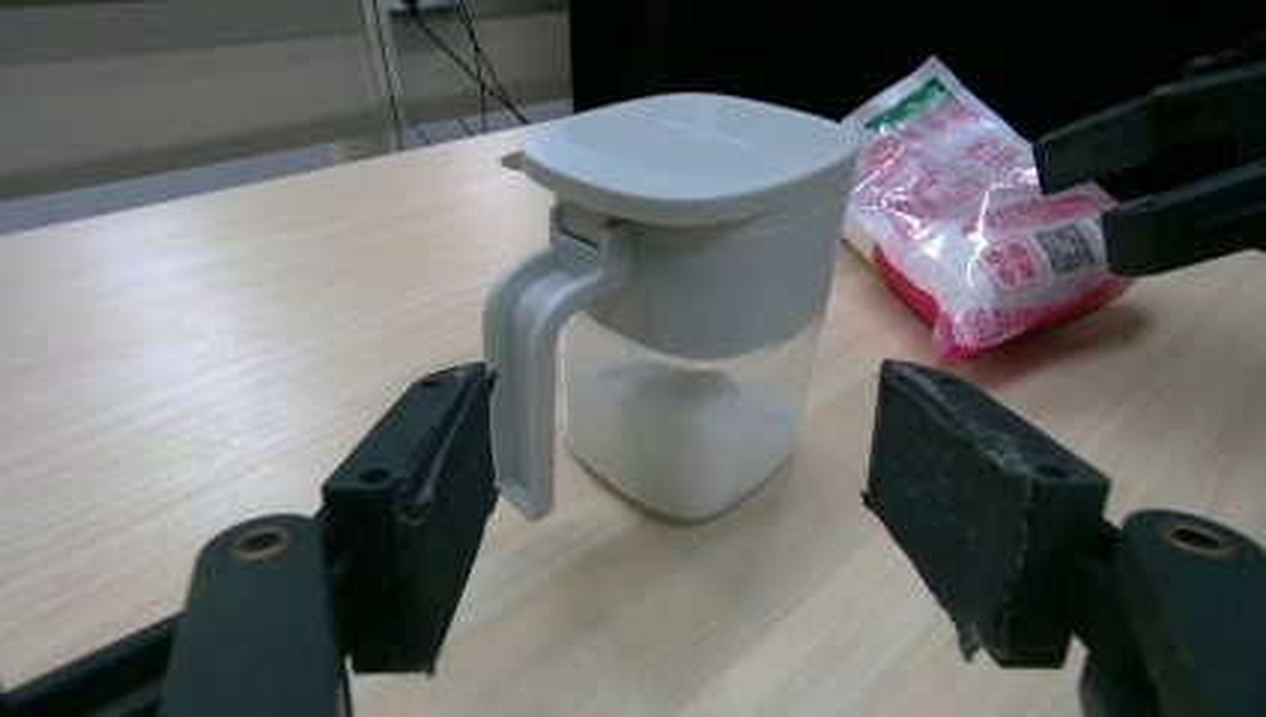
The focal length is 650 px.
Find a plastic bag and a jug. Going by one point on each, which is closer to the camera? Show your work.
Plastic bag: at (983, 249), depth ≈ 27.9 cm
Jug: at (697, 180), depth ≈ 15.0 cm
Comparison: 15.0 < 27.9
Closer: jug
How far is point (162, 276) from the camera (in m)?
0.335
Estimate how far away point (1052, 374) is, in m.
0.285
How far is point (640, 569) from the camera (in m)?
0.196
